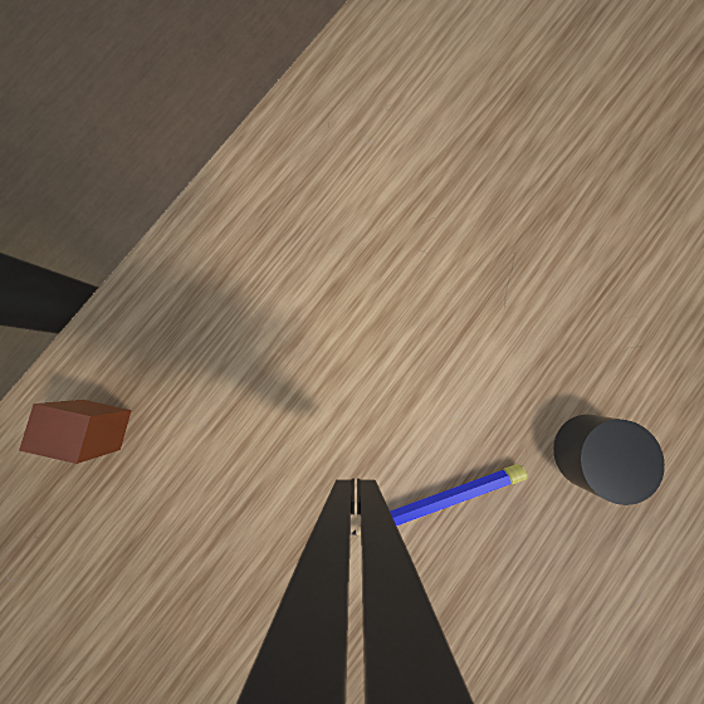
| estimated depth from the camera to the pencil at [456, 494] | 15 cm |
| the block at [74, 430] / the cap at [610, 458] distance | 26 cm |
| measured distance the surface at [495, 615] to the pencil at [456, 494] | 7 cm |
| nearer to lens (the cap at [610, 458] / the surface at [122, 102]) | The cap at [610, 458] |
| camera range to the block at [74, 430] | 14 cm |
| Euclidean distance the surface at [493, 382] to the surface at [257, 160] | 20 cm |
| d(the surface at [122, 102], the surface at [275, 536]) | 166 cm |
